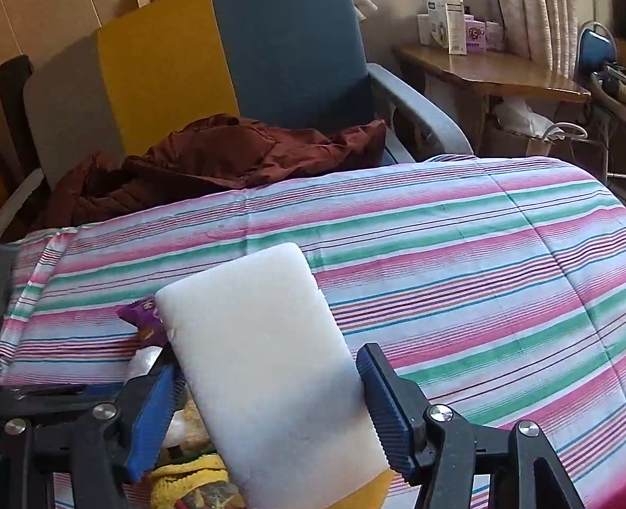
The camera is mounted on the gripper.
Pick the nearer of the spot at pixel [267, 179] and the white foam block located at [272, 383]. The white foam block located at [272, 383] is the nearer one.
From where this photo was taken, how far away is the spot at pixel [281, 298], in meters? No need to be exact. Estimated at 0.11 m.
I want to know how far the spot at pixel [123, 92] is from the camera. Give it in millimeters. Depth: 744 mm.
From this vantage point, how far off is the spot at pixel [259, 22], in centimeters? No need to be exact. Somewhere near 70 cm.
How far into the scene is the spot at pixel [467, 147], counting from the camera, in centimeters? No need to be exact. Depth: 50 cm.
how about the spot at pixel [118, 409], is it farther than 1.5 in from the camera yes
